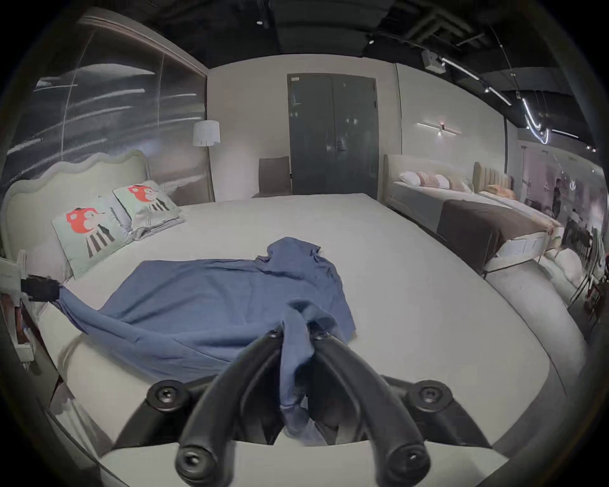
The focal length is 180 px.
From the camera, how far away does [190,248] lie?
56.3 cm

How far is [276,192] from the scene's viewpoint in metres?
2.010

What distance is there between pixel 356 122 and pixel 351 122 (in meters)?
0.069

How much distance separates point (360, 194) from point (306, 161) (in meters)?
1.651

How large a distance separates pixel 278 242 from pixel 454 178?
11.042 ft

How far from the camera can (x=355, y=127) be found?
240.4 centimetres

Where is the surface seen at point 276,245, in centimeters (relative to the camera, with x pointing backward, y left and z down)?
(-50.2, 7.9, 0.4)

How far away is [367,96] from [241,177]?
2478 mm

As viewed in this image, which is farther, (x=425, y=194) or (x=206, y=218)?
(x=425, y=194)

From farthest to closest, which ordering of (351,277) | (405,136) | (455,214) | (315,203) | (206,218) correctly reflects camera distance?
(405,136) > (455,214) > (315,203) > (206,218) > (351,277)

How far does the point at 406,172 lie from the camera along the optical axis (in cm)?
236.2

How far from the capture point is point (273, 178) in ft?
6.564

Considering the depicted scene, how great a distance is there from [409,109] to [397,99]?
27.5 cm

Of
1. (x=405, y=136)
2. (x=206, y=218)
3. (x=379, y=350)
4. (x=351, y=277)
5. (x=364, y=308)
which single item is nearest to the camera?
(x=379, y=350)

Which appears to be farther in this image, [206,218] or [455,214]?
[455,214]

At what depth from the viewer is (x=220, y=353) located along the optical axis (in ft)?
0.619

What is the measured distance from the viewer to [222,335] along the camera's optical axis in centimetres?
20.9

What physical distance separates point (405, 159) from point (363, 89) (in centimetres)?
135.2

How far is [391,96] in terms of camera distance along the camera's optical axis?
6.926 ft

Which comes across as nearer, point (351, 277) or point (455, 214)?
point (351, 277)

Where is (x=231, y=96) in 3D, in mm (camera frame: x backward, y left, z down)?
(-2107, 1187, -2399)

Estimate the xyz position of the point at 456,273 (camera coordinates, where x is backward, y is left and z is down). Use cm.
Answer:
(-36.9, -41.0, 7.8)

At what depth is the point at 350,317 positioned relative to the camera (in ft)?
0.923
